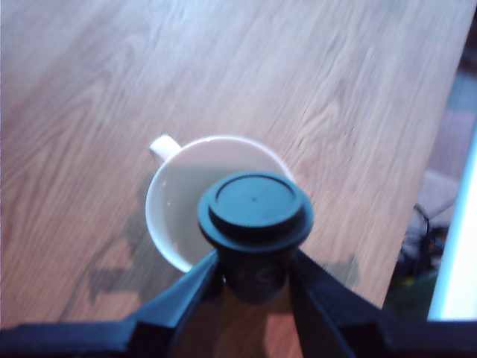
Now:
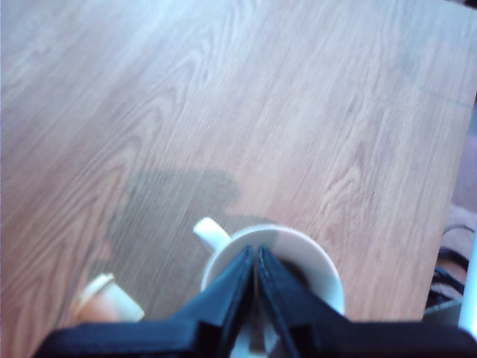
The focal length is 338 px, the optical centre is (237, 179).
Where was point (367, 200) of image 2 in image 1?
[345, 135]
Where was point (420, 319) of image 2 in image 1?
[396, 253]
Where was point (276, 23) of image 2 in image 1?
out of view
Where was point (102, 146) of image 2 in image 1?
[71, 82]
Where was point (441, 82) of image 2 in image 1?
[430, 20]
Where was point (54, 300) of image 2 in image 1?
[13, 228]
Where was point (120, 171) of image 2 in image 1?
[88, 105]
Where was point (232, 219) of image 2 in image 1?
hidden
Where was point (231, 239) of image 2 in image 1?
[182, 148]
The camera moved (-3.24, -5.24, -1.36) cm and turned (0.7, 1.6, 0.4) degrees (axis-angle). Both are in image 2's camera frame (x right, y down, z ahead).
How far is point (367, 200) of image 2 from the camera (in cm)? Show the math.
Same point in image 1: (345, 135)
Lens distortion: small
Without the rotation = (345, 135) rotated by (-0.7, -1.6, -0.4) degrees = (334, 139)
Disparity in y = 139 - 200 = -61 px
Pixels from centre = 139 - 179 = -40 px
Depth = (focal length * move down - pixels from centre * move ahead) / disparity = (338 * (-5.24) - (-40) * (-1.36)) / (-61) = (-1771.12 - 54.4) / (-61) = -1825.52 / (-61) = 29.9 cm
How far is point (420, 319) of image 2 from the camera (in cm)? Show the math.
Same point in image 1: (396, 253)
Lens distortion: small
Without the rotation = (396, 253) rotated by (-0.7, -1.6, -0.4) degrees = (386, 255)
Disparity in y = 255 - 319 = -64 px
Pixels from centre = 255 - 179 = 76 px
Depth = (focal length * move down - pixels from centre * move ahead) / disparity = (338 * (-5.24) - 76 * (-1.36)) / (-64) = (-1771.12 - (-103.36)) / (-64) = -1667.76 / (-64) = 26.1 cm
